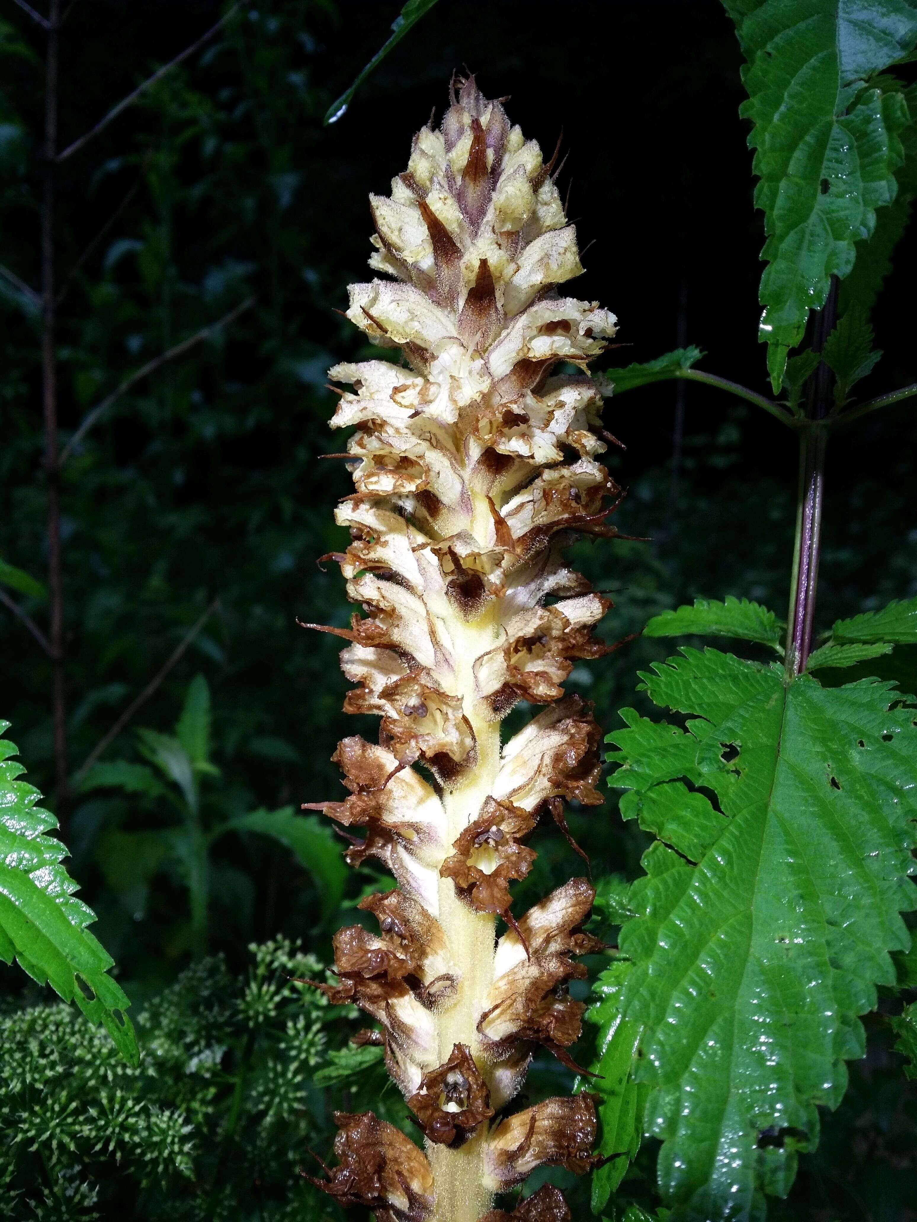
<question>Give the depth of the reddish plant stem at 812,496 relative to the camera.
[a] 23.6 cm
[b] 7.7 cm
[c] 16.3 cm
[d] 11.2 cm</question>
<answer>a</answer>
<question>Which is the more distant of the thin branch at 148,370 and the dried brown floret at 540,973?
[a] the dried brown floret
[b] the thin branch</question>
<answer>b</answer>
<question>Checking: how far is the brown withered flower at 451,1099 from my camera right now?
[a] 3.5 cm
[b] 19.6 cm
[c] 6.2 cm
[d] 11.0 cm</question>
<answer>b</answer>
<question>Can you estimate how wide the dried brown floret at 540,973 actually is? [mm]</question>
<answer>14 mm.</answer>
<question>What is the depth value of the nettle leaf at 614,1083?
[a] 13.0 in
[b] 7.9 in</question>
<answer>b</answer>
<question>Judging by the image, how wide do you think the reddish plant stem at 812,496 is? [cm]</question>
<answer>0.4 cm.</answer>
